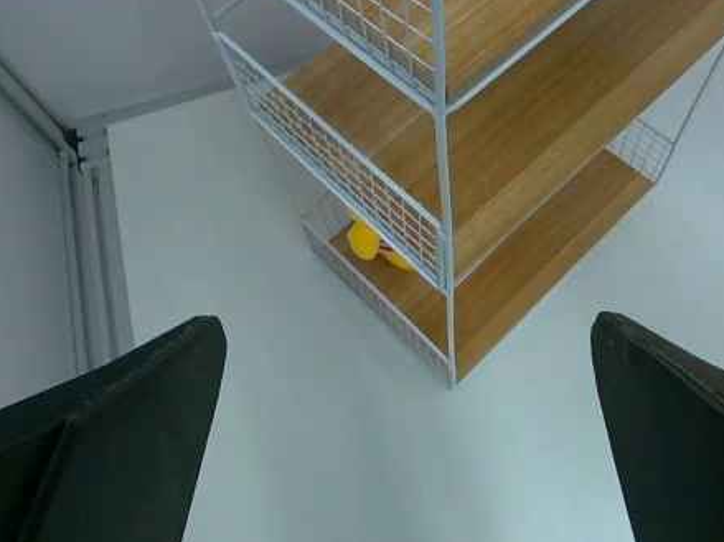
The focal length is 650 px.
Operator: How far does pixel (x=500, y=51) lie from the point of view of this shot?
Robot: 0.222 m.
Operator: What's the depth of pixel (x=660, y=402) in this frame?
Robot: 0.106 m.
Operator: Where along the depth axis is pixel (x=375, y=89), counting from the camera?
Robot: 0.429 m.
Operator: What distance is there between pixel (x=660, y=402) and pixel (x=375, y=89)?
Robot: 0.356 m.
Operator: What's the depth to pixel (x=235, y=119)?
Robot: 0.745 m.
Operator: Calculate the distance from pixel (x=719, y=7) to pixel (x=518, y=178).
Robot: 0.192 m.
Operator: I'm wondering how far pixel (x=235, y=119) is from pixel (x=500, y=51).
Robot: 0.566 m.
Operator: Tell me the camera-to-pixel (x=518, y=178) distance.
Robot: 0.387 m.
